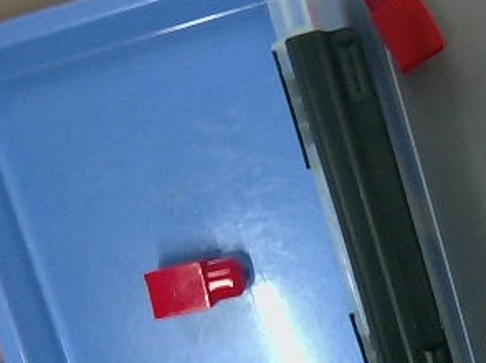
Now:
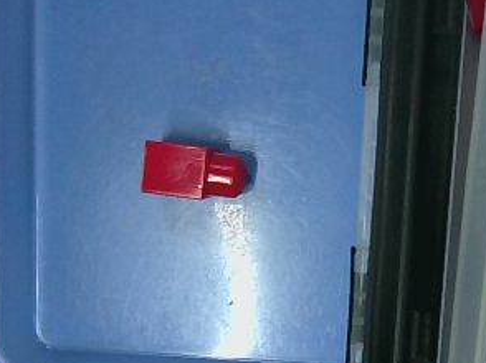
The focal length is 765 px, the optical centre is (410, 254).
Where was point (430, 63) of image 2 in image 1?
[359, 129]
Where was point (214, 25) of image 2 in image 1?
[168, 148]
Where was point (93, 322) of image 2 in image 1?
out of view
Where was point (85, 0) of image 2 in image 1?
[48, 167]
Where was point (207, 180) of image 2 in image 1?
[210, 289]
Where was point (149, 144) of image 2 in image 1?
[148, 275]
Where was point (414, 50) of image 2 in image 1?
[340, 124]
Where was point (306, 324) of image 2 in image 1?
out of view
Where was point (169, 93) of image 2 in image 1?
[150, 222]
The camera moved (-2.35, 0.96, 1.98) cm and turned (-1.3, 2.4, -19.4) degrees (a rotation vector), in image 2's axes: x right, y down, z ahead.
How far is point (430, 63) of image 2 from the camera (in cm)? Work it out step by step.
Same point in image 1: (359, 129)
Lens distortion: small
Corrected for the turn = (359, 129) rotated by (1.3, -2.4, 19.4) degrees = (375, 96)
Parallax in x = 375 - 430 = -55 px
Pixels from centre = 375 - 410 = -35 px
Depth = (focal length * move right - pixels from centre * move ahead) / parallax = (765 * (-2.35) - (-35) * 1.98) / (-55) = (-1797.75 - (-69.3)) / (-55) = -1728.45 / (-55) = 31.4 cm
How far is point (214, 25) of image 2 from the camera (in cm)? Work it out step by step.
Same point in image 1: (168, 148)
Lens distortion: small
Corrected for the turn = (168, 148) rotated by (1.3, -2.4, 19.4) degrees = (185, 48)
Parallax in x = 185 - 214 = -29 px
Pixels from centre = 185 - 410 = -225 px
Depth = (focal length * move right - pixels from centre * move ahead) / parallax = (765 * (-2.35) - (-225) * 1.98) / (-29) = (-1797.75 - (-445.5)) / (-29) = -1352.25 / (-29) = 46.6 cm
